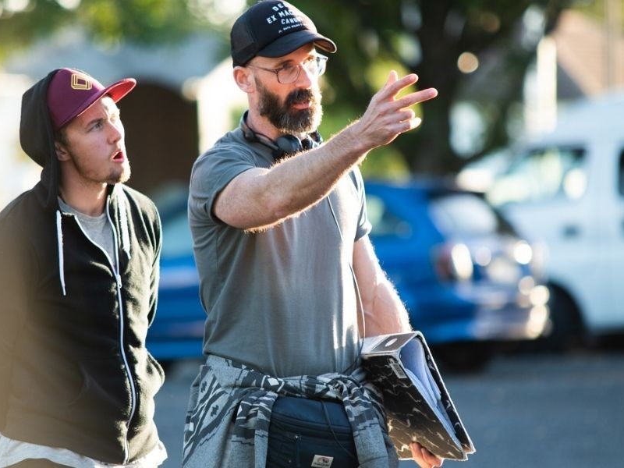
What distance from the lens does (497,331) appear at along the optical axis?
23177 mm

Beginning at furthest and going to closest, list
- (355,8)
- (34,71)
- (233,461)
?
(34,71)
(355,8)
(233,461)

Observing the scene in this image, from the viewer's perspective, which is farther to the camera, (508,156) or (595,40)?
(595,40)

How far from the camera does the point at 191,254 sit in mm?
22861

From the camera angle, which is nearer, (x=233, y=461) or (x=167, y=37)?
(x=233, y=461)

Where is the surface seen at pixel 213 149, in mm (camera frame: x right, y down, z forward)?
(-244, -209, 7461)

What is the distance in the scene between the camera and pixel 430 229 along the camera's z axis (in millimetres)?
22665

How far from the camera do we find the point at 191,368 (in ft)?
87.3

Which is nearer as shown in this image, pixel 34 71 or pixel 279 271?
pixel 279 271

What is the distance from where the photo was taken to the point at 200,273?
760 cm

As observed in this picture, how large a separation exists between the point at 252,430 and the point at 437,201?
52.3ft

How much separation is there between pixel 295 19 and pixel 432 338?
600 inches

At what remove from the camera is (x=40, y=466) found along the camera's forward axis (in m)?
7.31

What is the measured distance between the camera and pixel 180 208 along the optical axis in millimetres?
23639

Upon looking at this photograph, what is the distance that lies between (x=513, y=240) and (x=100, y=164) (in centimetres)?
1643

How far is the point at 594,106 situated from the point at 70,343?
2095cm

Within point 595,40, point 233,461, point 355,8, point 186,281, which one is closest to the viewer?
point 233,461

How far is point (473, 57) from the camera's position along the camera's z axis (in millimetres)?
31732

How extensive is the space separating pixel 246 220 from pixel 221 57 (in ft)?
99.5

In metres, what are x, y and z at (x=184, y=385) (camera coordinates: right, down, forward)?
(-1.00, 1.19, 23.73)

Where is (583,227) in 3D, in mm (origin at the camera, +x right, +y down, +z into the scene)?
(2408, -59, 26855)

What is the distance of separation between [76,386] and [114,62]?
32.6 metres

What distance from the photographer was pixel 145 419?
7.76m
